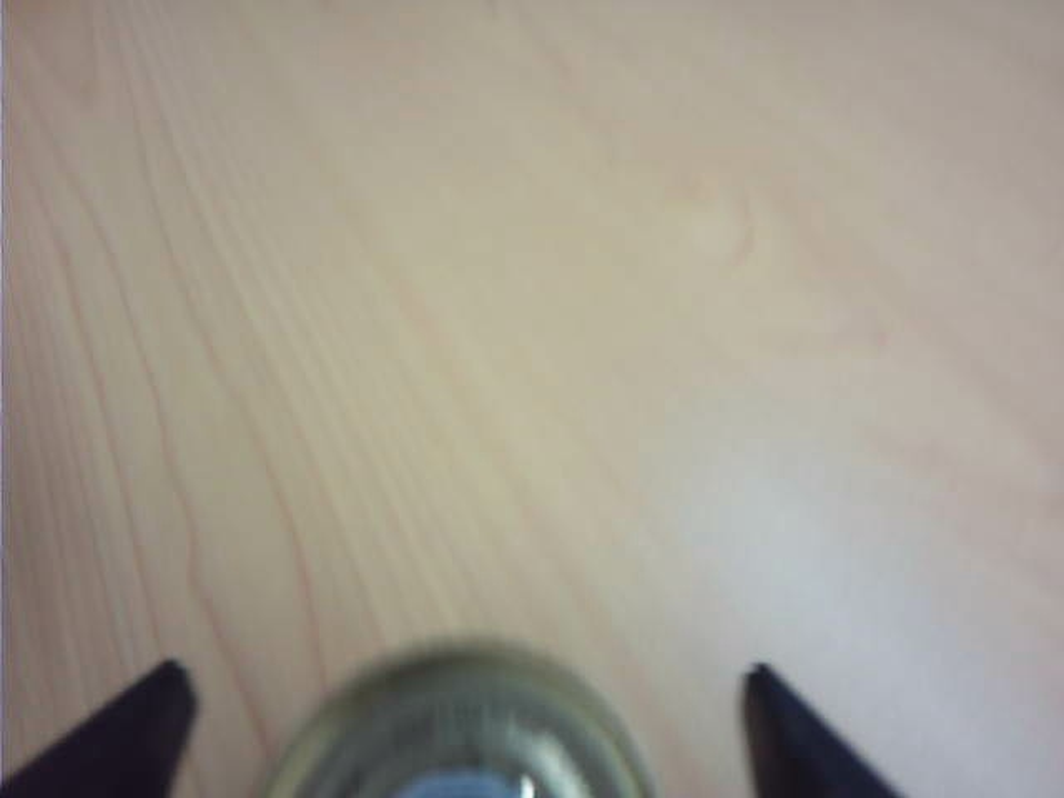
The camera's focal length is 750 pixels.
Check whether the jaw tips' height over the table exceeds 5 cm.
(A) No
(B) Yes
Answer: (B) Yes
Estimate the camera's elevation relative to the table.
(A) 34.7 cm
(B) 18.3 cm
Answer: (B) 18.3 cm
